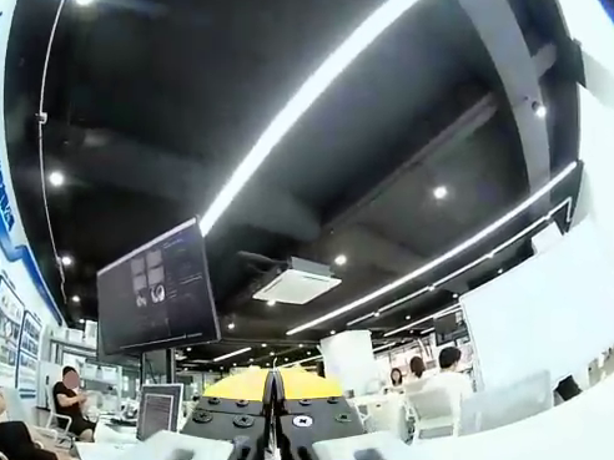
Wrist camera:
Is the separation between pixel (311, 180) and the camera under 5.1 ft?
No.
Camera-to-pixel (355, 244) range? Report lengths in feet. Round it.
12
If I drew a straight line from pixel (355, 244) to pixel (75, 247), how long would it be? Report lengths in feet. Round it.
13
